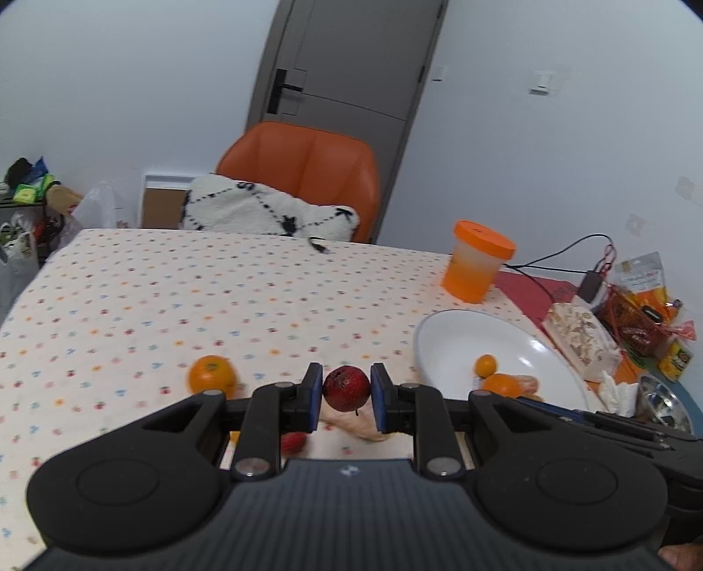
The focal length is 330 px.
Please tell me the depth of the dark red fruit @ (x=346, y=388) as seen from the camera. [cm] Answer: about 13.6 centimetres
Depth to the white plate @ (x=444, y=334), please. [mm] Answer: about 342 millimetres
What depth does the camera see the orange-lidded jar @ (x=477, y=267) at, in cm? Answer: about 45.7 centimetres
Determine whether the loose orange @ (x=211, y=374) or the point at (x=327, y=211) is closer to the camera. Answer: the loose orange @ (x=211, y=374)
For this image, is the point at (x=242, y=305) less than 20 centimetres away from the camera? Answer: no
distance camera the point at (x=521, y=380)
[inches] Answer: about 11.7 inches
